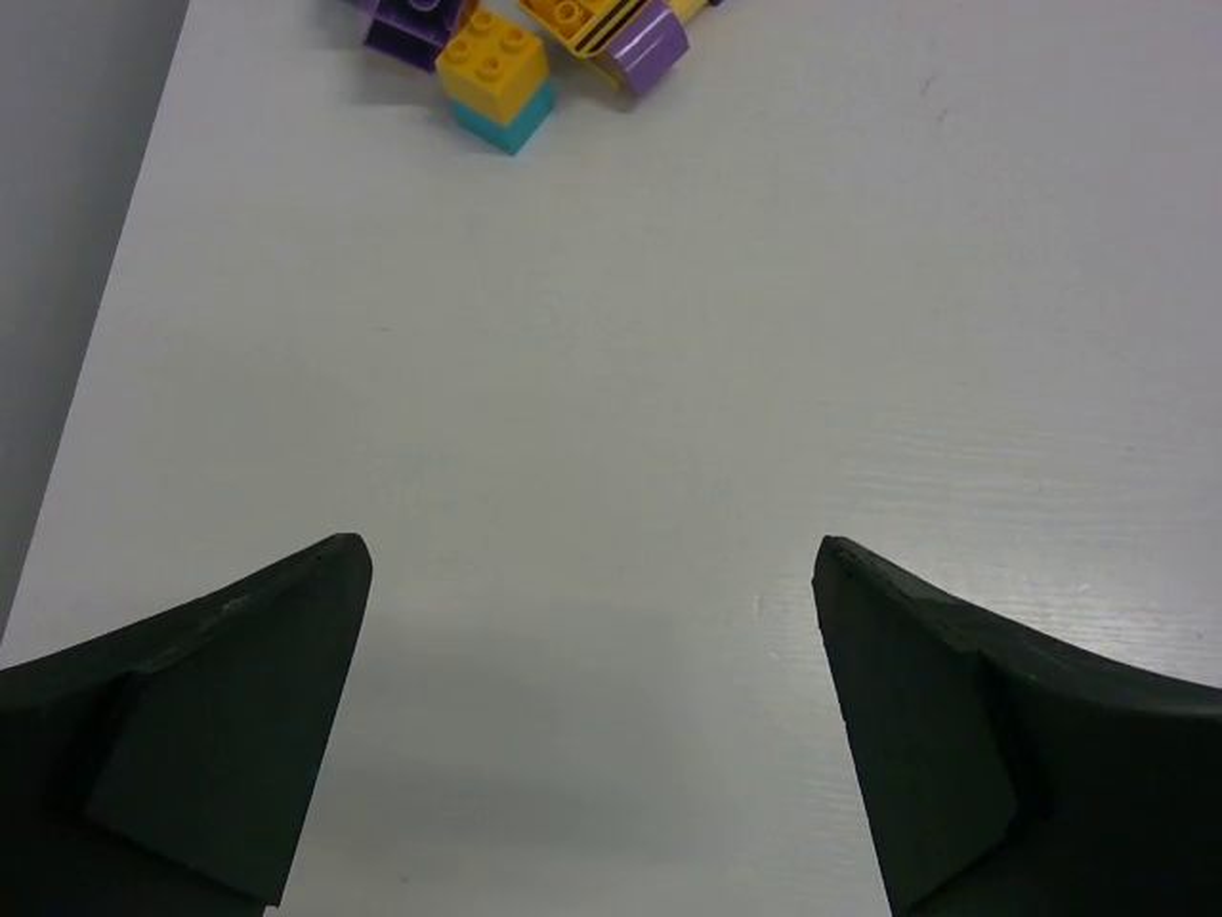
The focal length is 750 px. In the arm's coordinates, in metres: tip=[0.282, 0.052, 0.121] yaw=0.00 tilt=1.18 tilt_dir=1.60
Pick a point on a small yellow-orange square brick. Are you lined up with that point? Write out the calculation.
Small yellow-orange square brick: at (493, 65)
Going straight down, the gripper lands at: (622, 614)
Gap right in the image ≈ -0.048 m
Gap up in the image ≈ 0.208 m
Image right, in the arm's axes = (cos(yaw), sin(yaw)) = (cos(0.00), sin(0.00)) = (1.000, 0.000)
Image up, in the arm's axes = (-sin(yaw), cos(yaw)) = (0.000, 1.000)
Move = gap right × image right + gap up × image up = -0.048 × (1.000, 0.000) + 0.208 × (0.000, 1.000) = (-0.048, 0.208) m
Target = tip + move = (0.282, 0.052) + (-0.048, 0.208) = (0.234, 0.260) m
Distance to move = √((-0.048)² + 0.208²) = 0.213 m
Lined up (within 0.02 m)? 0.213 ≥ 0.02, so no
